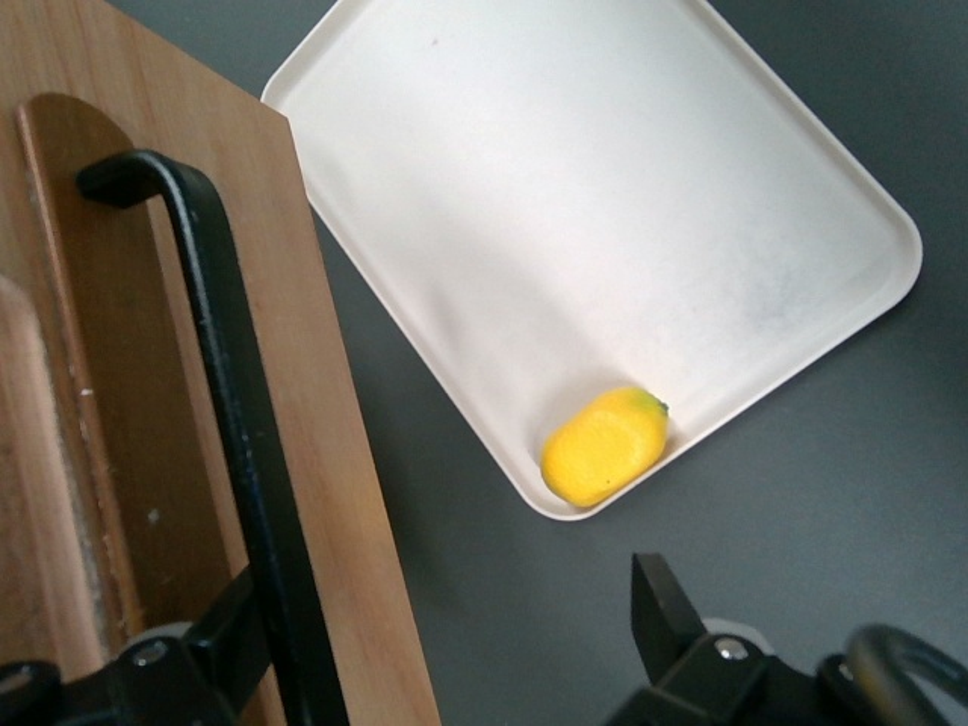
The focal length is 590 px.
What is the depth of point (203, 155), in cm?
18.5
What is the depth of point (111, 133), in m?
0.153
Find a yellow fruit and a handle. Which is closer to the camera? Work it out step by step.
Yellow fruit: at (613, 439), depth ≈ 32.2 cm
Handle: at (129, 177), depth ≈ 13.6 cm
Depths: 13.6 < 32.2
Closer: handle
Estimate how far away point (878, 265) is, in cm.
31.7
